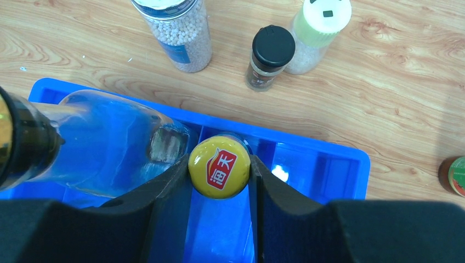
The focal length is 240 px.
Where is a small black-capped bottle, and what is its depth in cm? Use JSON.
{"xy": [273, 44], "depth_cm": 22.0}
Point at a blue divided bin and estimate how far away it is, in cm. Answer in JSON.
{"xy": [322, 167], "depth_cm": 30.7}
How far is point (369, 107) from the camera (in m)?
0.324
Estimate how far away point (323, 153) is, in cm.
24.5
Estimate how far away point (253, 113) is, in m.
0.321
